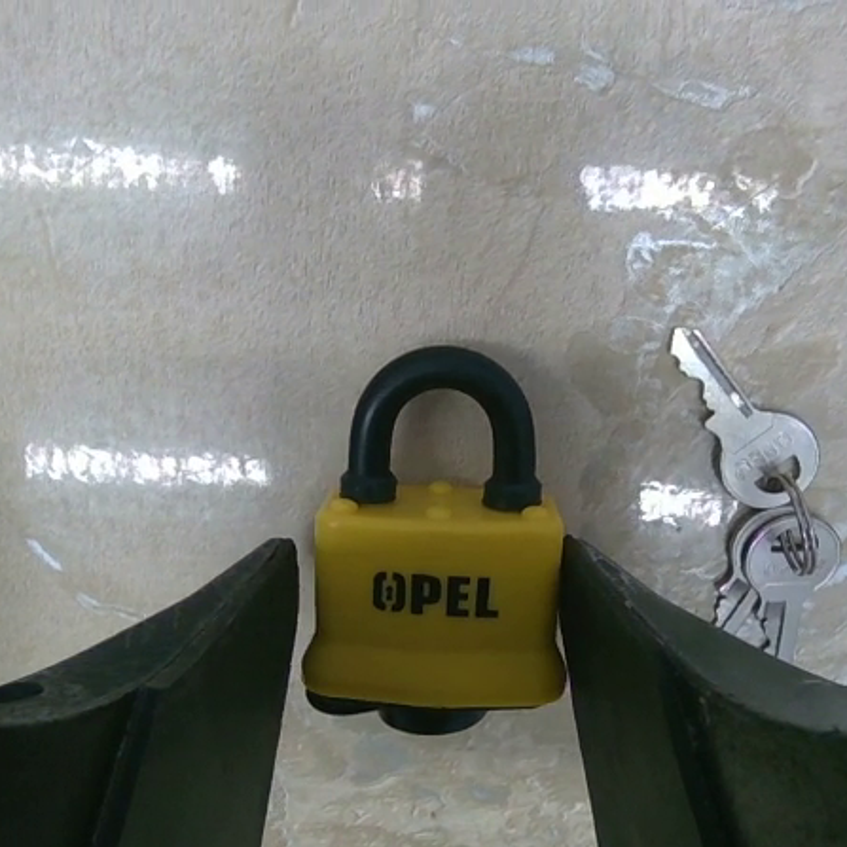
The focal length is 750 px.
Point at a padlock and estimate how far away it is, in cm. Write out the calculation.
Pixel: (438, 573)
Edge pixels: (433, 347), (433, 732)
Apparent span = 732 - 347 = 385 px
True span ~ 7.0 cm
Depth = focal length * true span / apparent span = 750 * 7.0 / 385 = 13.6 cm
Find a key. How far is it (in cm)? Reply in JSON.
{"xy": [762, 440], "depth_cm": 14.2}
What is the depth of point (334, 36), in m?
0.13
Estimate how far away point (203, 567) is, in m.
0.16
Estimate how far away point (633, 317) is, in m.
0.14
